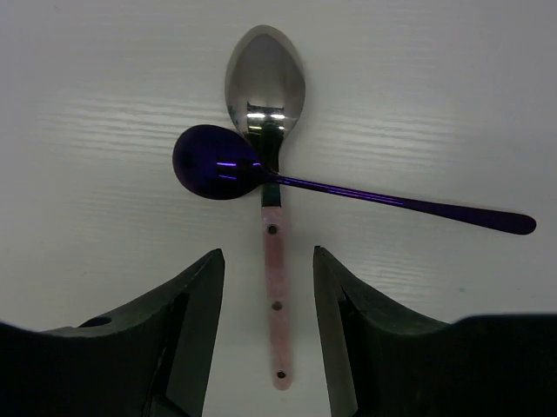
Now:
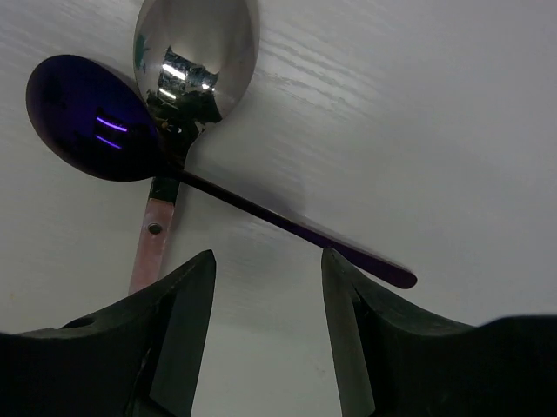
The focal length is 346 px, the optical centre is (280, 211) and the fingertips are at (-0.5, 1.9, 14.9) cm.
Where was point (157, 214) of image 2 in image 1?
[271, 216]
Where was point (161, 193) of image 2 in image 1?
[269, 200]
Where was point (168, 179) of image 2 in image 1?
[270, 186]
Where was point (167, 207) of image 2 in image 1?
[276, 209]
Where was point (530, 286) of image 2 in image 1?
out of view
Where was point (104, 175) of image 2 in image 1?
[228, 198]
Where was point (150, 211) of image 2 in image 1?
[264, 216]
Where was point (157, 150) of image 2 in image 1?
[259, 169]
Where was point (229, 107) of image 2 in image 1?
[297, 124]
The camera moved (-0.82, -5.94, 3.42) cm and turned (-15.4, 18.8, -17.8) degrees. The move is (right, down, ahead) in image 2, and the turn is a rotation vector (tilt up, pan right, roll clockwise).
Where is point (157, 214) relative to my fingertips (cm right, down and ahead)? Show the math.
In image 1: (271, 216)
Lens distortion: small
With the camera's turn undone = (271, 216) rotated by (15.4, -18.8, 17.8) degrees = (165, 97)
Parallax in y = 97 - 214 = -117 px
Pixels from centre = 97 - 211 = -114 px
Depth = (focal length * move down - pixels from centre * move ahead) / parallax = (346 * (-5.94) - (-114) * 3.42) / (-117) = (-2055.24 - (-389.88)) / (-117) = -1665.36 / (-117) = 14.2 cm
Right of the camera = (x - centre x) * depth / focal length = (157 - 280) * 14.2 / 346 = -5.0 cm
Down from the camera = (y - centre y) * depth / focal length = (214 - 211) * 14.2 / 346 = 0.1 cm
Offset = (right, down, depth) - fingertips = (-5.0, 0.1, 14.2) - (-0.5, 1.9, 14.9) = (-4.5, -1.8, -0.7) cm
Between the fingers? maybe
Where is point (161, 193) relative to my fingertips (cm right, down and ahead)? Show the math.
In image 1: (269, 200)
Lens distortion: small
With the camera's turn undone = (269, 200) rotated by (15.4, -18.8, 17.8) degrees = (168, 78)
Parallax in y = 78 - 193 = -115 px
Pixels from centre = 78 - 211 = -133 px
Depth = (focal length * move down - pixels from centre * move ahead) / parallax = (346 * (-5.94) - (-133) * 3.42) / (-115) = (-2055.24 - (-454.86)) / (-115) = -1600.38 / (-115) = 13.9 cm
Right of the camera = (x - centre x) * depth / focal length = (161 - 280) * 13.9 / 346 = -4.8 cm
Down from the camera = (y - centre y) * depth / focal length = (193 - 211) * 13.9 / 346 = -0.7 cm
Offset = (right, down, depth) - fingertips = (-4.8, -0.7, 13.9) - (-0.5, 1.9, 14.9) = (-4.3, -2.6, -1.0) cm
Between the fingers? no
